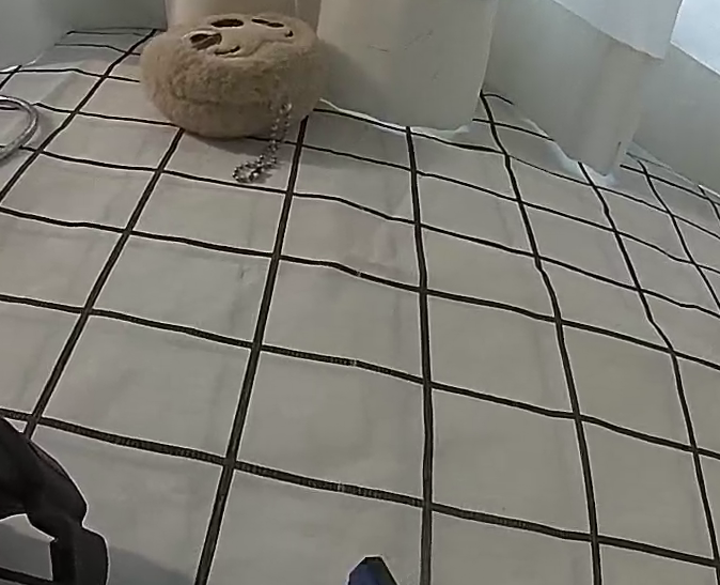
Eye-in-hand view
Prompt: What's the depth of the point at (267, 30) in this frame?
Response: 25.4 cm.

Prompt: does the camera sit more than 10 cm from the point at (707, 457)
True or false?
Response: True.

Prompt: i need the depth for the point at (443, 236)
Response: 23.8 cm.

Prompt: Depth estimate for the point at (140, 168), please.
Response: 23.0 cm.

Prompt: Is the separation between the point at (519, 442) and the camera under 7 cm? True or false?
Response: False.

